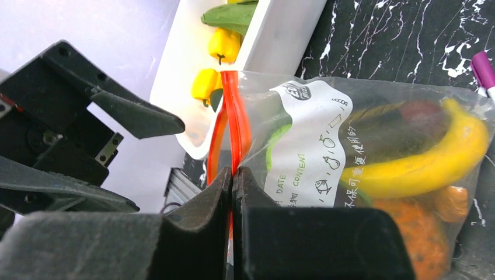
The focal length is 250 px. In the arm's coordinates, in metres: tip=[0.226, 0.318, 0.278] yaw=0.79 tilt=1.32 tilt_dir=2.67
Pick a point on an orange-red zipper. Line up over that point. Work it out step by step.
Orange-red zipper: pixel (236, 123)
Going straight down, the gripper lands at: (398, 194)
Offset right in the image ≈ 0.013 m, ignoring height (the point only appears left of the landing spot because of the viewpoint)
Offset up in the image ≈ 0.024 m
Image right, in the arm's axes = (cos(yaw), sin(yaw)) = (cos(0.79), sin(0.79)) = (0.704, 0.710)
Image up, in the arm's axes = (-sin(yaw), cos(yaw)) = (-0.710, 0.704)
Move = offset right × image right + offset up × image up = 0.013 × (0.704, 0.710) + 0.024 × (-0.710, 0.704) = (-0.008, 0.026) m
Target = tip + move = (0.226, 0.318) + (-0.008, 0.026) = (0.218, 0.344) m
Length of the move = √((-0.008)² + 0.026²) = 0.027 m
Lined up to begin with (within 0.02 m)? 0.027 ≥ 0.02, so no
